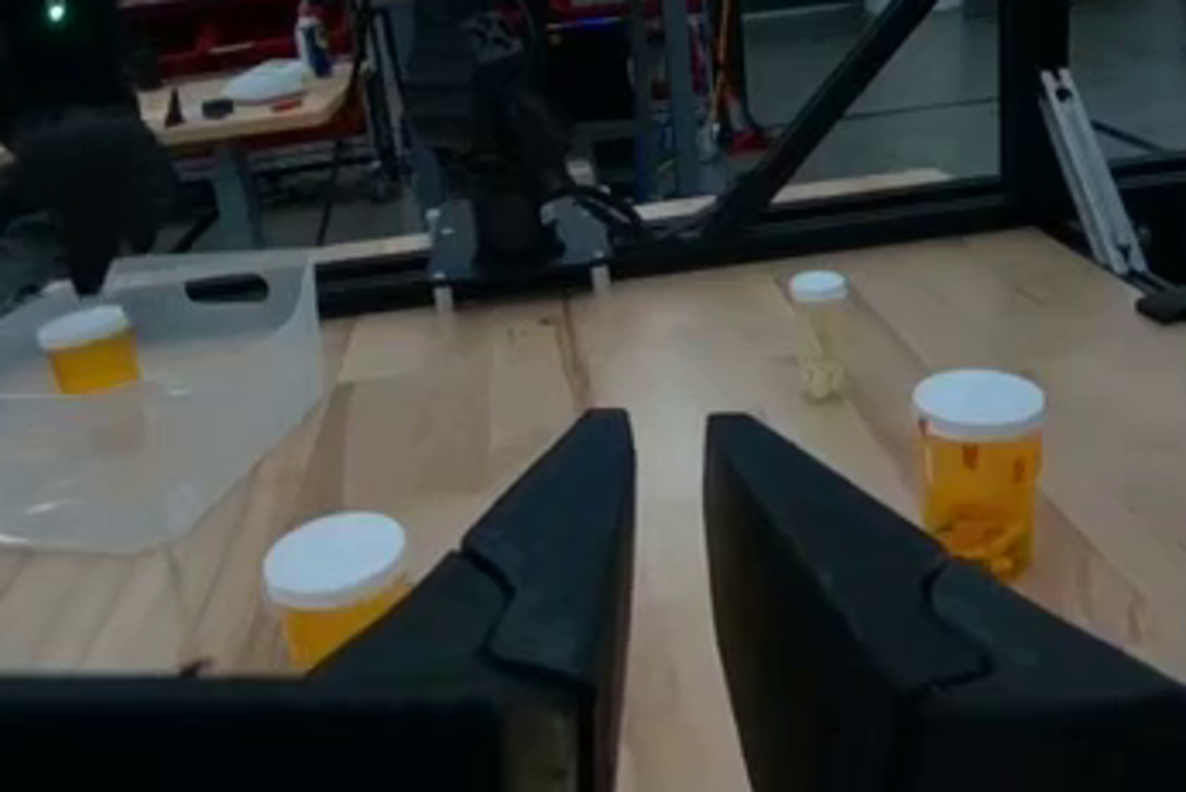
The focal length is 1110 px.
breadth of the white cap @ (337, 560):
1.7 inches
the white cap @ (337, 560) distance from lens:
13.7 inches
